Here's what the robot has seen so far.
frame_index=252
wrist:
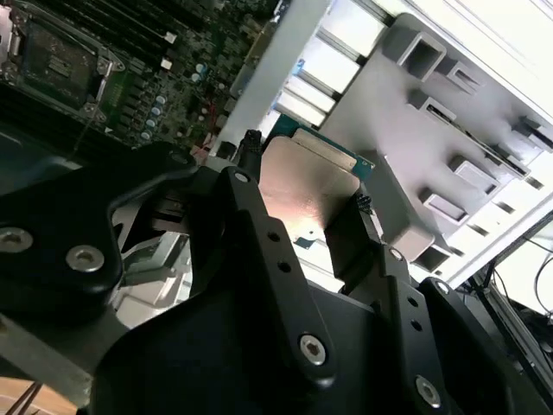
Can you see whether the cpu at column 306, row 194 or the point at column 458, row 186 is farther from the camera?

the point at column 458, row 186

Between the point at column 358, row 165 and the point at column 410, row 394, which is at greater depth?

the point at column 358, row 165

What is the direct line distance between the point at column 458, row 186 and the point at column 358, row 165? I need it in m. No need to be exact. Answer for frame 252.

0.30 m

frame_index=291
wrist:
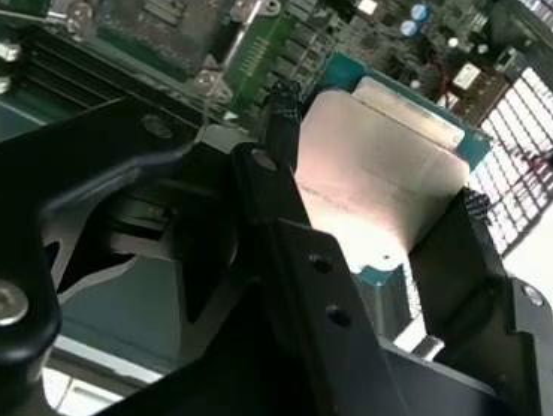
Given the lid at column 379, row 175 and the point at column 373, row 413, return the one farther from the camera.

the lid at column 379, row 175

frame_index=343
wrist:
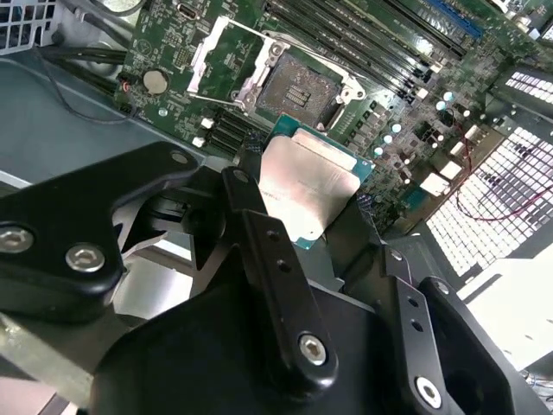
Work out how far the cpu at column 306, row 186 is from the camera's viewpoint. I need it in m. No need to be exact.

0.14 m

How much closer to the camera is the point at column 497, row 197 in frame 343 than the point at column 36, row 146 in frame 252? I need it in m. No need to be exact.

0.08 m

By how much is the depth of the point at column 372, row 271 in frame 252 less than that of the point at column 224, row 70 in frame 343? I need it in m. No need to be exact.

0.18 m

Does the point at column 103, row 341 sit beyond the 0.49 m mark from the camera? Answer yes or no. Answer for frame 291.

no

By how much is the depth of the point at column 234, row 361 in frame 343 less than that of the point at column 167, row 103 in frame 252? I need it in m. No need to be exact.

0.26 m

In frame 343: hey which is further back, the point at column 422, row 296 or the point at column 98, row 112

the point at column 98, row 112

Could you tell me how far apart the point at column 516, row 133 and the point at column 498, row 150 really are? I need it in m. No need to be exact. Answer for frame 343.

0.02 m

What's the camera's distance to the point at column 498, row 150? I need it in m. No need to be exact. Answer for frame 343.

0.28 m

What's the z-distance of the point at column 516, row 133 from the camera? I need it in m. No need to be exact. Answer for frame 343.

0.28 m

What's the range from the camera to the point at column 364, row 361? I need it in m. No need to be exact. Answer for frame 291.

0.07 m

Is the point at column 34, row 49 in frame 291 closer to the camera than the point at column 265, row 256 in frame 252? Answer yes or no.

no

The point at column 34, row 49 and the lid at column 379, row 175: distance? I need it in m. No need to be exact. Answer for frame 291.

0.25 m

